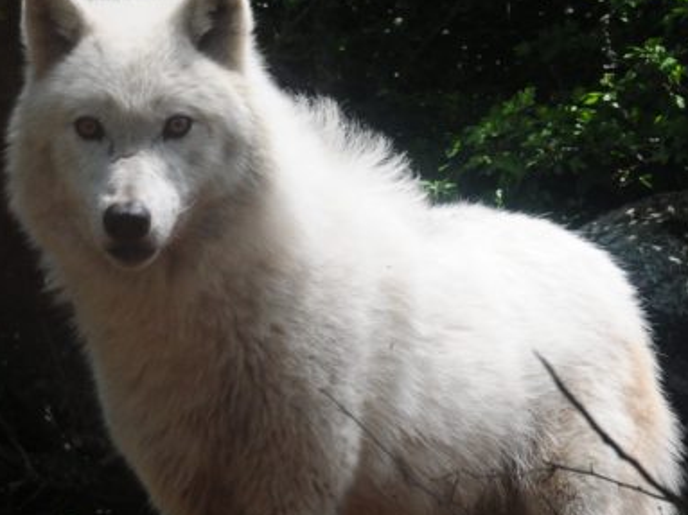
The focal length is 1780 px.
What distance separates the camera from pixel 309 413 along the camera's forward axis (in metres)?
4.36

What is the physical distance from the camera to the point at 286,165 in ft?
15.3

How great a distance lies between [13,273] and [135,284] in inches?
118

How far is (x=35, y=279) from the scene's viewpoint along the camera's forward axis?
734 cm

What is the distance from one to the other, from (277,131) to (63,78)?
0.58 m

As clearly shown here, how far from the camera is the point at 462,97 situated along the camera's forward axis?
24.9ft

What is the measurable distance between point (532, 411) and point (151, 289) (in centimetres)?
127

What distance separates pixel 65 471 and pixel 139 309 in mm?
2596

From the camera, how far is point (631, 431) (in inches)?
206

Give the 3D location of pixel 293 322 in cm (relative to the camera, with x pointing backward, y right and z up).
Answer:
(-442, -13, -16)

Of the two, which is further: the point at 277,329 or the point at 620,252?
the point at 620,252

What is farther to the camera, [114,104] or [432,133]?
[432,133]

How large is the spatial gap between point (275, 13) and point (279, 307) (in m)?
3.23

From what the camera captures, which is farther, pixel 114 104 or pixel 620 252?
pixel 620 252

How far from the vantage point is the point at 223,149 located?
4457 mm

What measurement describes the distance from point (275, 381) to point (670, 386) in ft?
7.81

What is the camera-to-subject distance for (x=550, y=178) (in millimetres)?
7455

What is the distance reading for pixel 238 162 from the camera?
177 inches

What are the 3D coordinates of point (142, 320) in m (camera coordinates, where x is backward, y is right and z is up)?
(-4.45, -0.50, -0.16)

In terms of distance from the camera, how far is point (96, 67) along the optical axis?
14.7 feet

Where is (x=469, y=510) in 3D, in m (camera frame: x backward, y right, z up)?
(-5.01, 0.35, -0.71)
